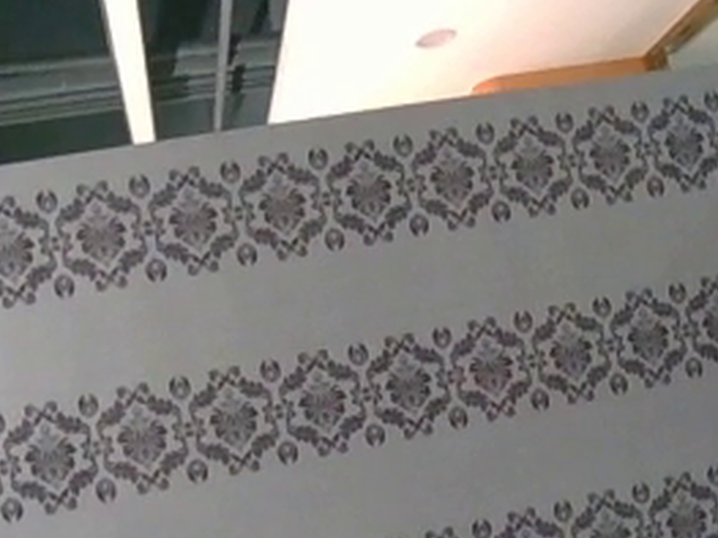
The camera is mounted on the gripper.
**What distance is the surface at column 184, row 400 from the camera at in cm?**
70.2 cm

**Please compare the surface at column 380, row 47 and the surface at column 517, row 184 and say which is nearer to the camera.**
the surface at column 517, row 184

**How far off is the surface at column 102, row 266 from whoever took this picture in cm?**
70.9 cm

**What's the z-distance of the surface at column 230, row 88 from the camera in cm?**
419.8 cm

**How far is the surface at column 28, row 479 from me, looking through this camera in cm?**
67.8 cm

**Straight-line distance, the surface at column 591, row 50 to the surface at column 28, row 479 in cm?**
358.5 cm

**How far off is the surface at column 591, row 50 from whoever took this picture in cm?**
398.0 cm

